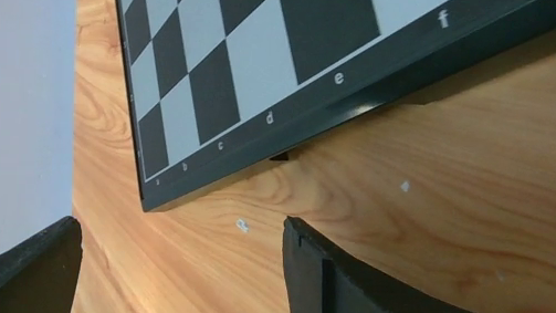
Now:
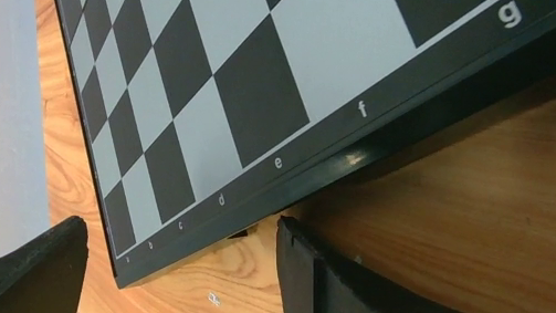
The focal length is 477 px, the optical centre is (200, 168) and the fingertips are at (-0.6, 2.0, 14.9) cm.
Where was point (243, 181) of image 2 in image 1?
[297, 98]
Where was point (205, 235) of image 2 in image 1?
[243, 157]
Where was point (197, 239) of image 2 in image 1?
[234, 162]
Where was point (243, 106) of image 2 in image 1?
[307, 20]
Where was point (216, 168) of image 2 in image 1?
[267, 86]
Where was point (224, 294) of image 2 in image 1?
[254, 220]
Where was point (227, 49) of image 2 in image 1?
out of view
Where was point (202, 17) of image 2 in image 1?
out of view
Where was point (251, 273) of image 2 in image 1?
[286, 200]
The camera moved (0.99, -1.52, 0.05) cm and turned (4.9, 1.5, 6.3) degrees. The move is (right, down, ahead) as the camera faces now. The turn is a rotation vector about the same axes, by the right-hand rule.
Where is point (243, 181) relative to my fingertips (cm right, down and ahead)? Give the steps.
Same point in image 1: (297, 98)
Lens distortion: small
With the camera's turn undone = (297, 98) rotated by (-4.9, -1.5, -6.3) degrees = (277, 130)
Disparity in y = 130 − 181 = -51 px
Pixels from centre = 130 − 168 = -38 px
Depth = (focal length × move down − pixels from centre × move ahead) / disparity = (477 × (-1.52) − (-38) × 0.05) / (-51) = (-725.04 − (-1.9)) / (-51) = -723.14 / (-51) = 14.2 cm
Right of the camera = (x − centre x) × depth / focal length = (243 − 200) × 14.2 / 477 = 1.3 cm
Down from the camera = (y − centre y) × depth / focal length = (181 − 168) × 14.2 / 477 = 0.4 cm
From the fingertips = (right, down, depth) − fingertips = (1.3, 0.4, 14.2) − (-0.6, 2.0, 14.9) = (1.9, -1.6, -0.7) cm
Is that point where the fingertips would close? maybe
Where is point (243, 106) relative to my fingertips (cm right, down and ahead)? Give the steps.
Same point in image 1: (307, 20)
Lens distortion: small
With the camera's turn undone = (307, 20) rotated by (-4.9, -1.5, -6.3) degrees = (277, 54)
Disparity in y = 54 − 106 = -52 px
Pixels from centre = 54 − 168 = -114 px
Depth = (focal length × move down − pixels from centre × move ahead) / disparity = (477 × (-1.52) − (-114) × 0.05) / (-52) = (-725.04 − (-5.7)) / (-52) = -719.34 / (-52) = 13.8 cm
Right of the camera = (x − centre x) × depth / focal length = (243 − 200) × 13.8 / 477 = 1.2 cm
Down from the camera = (y − centre y) × depth / focal length = (106 − 168) × 13.8 / 477 = -1.8 cm
From the fingertips = (right, down, depth) − fingertips = (1.2, -1.8, 13.8) − (-0.6, 2.0, 14.9) = (1.8, -3.8, -1.1) cm
Is that point where the fingertips would close? no
